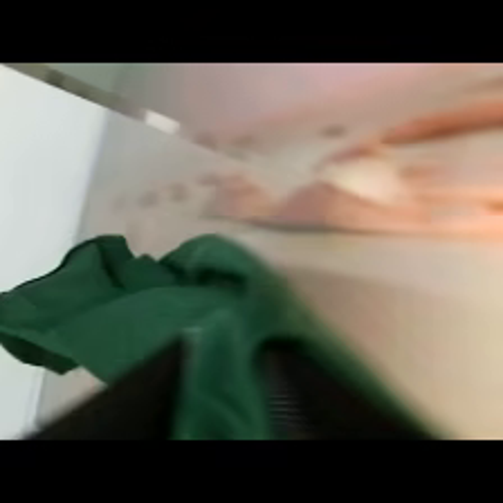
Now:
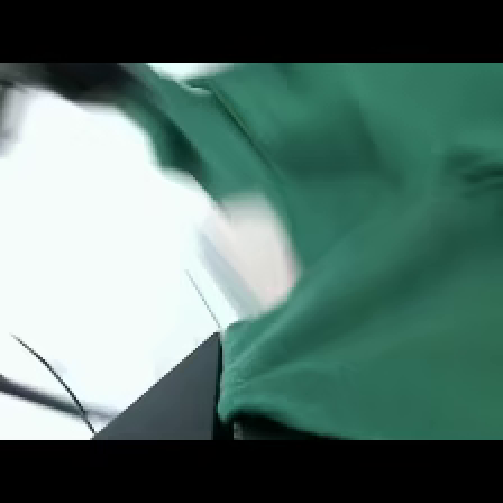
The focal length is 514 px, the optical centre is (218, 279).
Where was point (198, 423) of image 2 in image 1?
on the gripper
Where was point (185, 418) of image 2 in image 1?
on the gripper
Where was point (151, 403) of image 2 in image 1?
on the gripper
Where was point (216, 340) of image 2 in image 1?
on the gripper
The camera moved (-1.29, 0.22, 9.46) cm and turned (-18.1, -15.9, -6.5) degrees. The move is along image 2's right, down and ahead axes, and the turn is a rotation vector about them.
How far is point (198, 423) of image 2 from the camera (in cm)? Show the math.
Match in image 1: it moves with the camera, so can't triangulate
Depth by eye ≈ 10.7 cm
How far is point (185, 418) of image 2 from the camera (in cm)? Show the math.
Match in image 1: it moves with the camera, so can't triangulate
Depth by eye ≈ 10.8 cm
